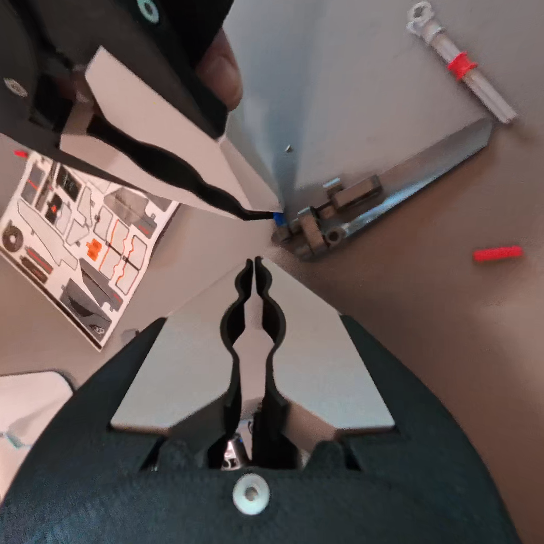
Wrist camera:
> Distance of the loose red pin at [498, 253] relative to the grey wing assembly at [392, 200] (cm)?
about 4.8 centimetres
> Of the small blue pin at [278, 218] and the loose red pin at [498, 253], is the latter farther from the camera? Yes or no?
no
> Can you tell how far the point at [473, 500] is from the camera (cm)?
about 5.2 centimetres
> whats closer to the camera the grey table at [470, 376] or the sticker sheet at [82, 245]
the grey table
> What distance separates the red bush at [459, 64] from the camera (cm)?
about 13.2 centimetres
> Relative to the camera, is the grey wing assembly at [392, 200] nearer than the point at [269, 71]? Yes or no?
yes
